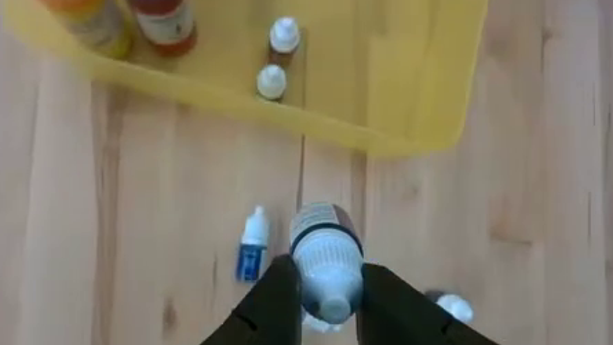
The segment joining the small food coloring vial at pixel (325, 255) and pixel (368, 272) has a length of 1.0 centimetres.
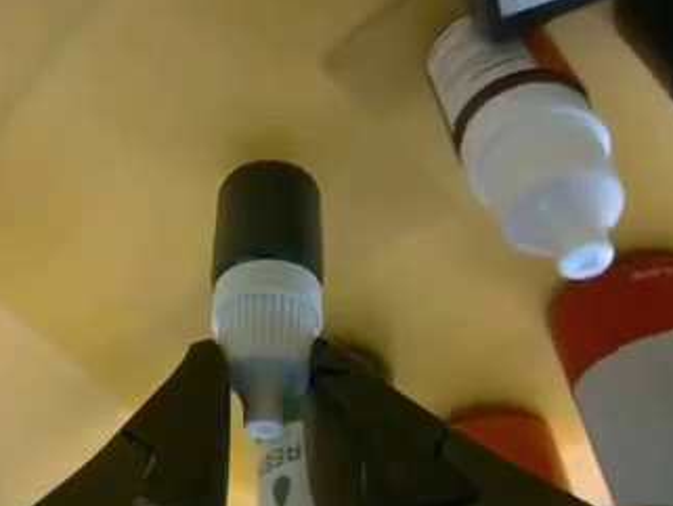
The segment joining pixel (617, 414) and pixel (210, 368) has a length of 8.1 centimetres.
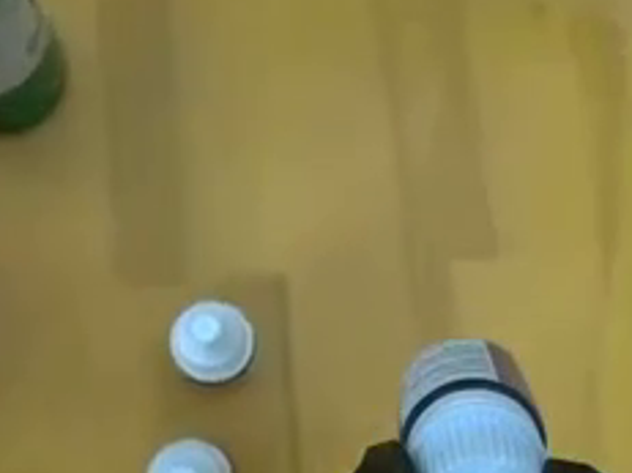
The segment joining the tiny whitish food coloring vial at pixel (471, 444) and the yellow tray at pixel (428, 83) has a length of 16.8 centimetres.
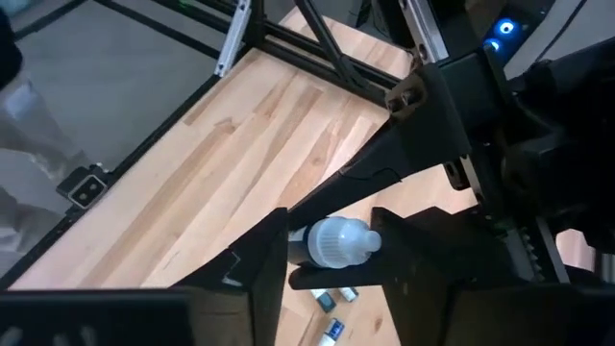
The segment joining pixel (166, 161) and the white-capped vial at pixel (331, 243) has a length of 47.7 centimetres.
